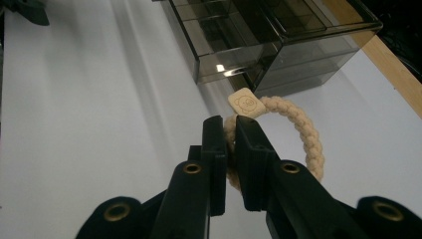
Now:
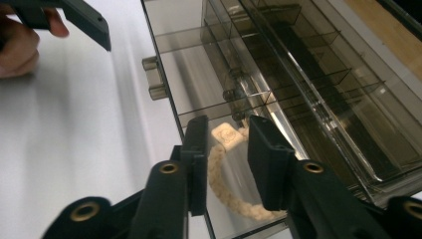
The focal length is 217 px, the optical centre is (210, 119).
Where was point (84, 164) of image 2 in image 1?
[94, 66]
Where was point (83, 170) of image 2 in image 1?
[94, 70]
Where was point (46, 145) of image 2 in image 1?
[62, 53]
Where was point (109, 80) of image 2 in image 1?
[109, 12]
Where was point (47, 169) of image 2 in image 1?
[65, 68]
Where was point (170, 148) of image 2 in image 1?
[160, 60]
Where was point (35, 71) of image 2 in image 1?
[44, 1]
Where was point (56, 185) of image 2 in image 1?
[74, 78]
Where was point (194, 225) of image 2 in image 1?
[179, 105]
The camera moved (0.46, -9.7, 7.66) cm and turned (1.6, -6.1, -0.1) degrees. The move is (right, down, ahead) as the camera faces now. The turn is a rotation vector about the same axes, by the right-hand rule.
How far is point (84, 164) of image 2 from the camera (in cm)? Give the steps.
Match in image 1: (94, 66)
Lens distortion: small
With the camera's turn undone = (94, 66) rotated by (-1.6, 6.1, 0.1) degrees = (123, 75)
Disparity in y = 75 - 164 = -89 px
Pixels from centre = 75 - 119 = -44 px
Depth = (focal length * move down - pixels from centre * move ahead) / disparity = (217 * (-9.7) - (-44) * 7.66) / (-89) = (-2104.9 - (-337.04)) / (-89) = -1767.86 / (-89) = 19.9 cm
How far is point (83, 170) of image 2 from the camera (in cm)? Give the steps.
Match in image 1: (94, 70)
Lens distortion: small
With the camera's turn undone = (94, 70) rotated by (-1.6, 6.1, 0.1) degrees = (123, 78)
Disparity in y = 78 - 170 = -92 px
Pixels from centre = 78 - 119 = -41 px
Depth = (focal length * move down - pixels from centre * move ahead) / disparity = (217 * (-9.7) - (-41) * 7.66) / (-92) = (-2104.9 - (-314.06)) / (-92) = -1790.84 / (-92) = 19.5 cm
